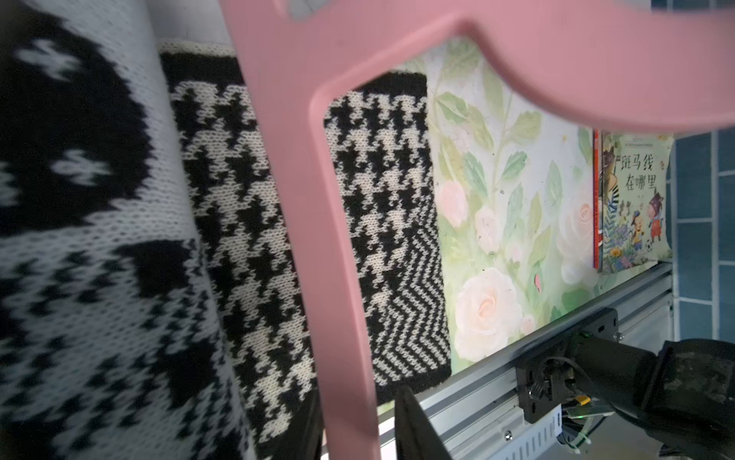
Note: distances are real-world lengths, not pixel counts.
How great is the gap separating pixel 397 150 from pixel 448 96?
0.077 meters

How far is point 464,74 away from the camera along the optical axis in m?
0.230

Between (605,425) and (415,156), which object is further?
(605,425)

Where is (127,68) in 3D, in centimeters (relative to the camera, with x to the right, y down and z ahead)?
(-7.9, -5.7, 8.7)

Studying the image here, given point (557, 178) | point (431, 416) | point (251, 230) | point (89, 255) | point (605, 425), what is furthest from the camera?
point (605, 425)

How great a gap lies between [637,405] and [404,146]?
322 millimetres

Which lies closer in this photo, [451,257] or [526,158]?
[451,257]

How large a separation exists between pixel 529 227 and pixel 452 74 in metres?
0.170

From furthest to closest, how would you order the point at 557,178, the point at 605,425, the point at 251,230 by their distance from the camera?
the point at 605,425, the point at 557,178, the point at 251,230

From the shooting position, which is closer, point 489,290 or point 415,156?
point 415,156

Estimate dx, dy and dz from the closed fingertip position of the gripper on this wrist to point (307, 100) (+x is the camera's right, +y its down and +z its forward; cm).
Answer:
(-1.1, -8.0, -4.0)

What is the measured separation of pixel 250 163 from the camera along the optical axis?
0.150 metres

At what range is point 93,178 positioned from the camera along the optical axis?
82 millimetres

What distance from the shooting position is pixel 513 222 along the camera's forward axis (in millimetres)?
269

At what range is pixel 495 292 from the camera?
0.261 m

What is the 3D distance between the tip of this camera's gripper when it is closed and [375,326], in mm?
102

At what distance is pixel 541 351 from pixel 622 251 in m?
0.215

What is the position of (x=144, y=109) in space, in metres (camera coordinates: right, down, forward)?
(-0.079, -0.047, 0.094)

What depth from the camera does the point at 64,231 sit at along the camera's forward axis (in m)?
0.079

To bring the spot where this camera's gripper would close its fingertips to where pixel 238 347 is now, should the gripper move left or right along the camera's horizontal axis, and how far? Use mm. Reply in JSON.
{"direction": "left", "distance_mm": 71}

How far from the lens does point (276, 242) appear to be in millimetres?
158

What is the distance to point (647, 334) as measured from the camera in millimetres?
408

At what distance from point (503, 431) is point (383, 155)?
29.6 centimetres

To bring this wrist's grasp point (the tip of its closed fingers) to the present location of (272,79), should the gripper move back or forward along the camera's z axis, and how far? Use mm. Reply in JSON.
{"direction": "back", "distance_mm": 39}

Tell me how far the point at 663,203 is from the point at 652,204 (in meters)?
0.036

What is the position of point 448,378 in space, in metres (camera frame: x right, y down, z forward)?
(0.083, 0.116, 0.239)

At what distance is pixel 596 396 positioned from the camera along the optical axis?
0.924ft
